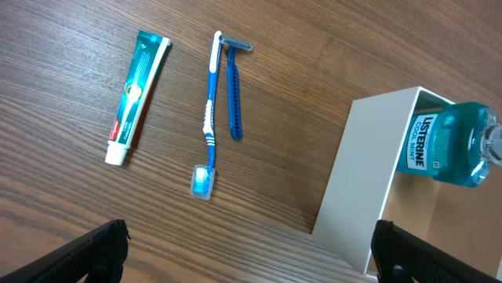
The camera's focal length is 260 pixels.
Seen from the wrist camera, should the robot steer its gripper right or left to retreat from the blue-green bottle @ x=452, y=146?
left
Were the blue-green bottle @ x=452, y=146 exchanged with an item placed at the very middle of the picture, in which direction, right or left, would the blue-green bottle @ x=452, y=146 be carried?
left
